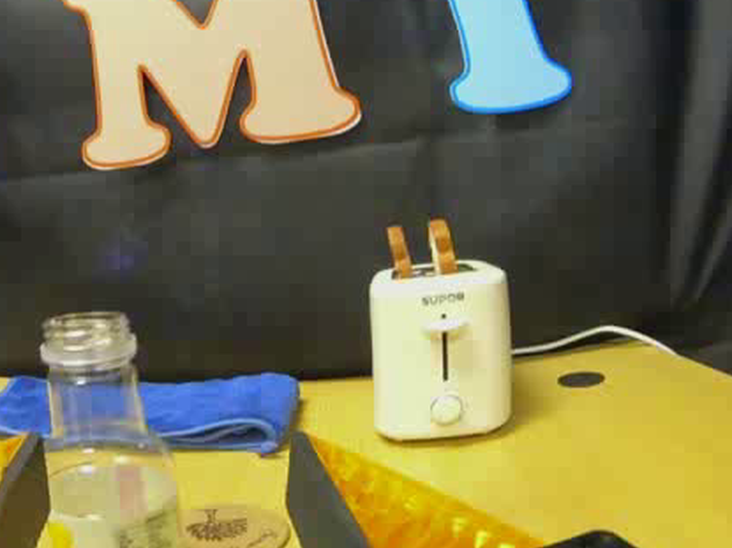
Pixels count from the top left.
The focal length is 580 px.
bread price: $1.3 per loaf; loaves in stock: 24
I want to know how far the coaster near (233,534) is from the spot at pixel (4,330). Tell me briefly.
distance from the coaster near (233,534) to the spot at pixel (4,330) is roughly 593mm

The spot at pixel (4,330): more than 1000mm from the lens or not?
no

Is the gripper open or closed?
Open

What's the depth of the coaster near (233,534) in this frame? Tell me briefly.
The distance from the camera to the coaster near (233,534) is 336mm.

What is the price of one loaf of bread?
$1.3

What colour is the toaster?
White

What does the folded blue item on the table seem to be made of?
Cloth

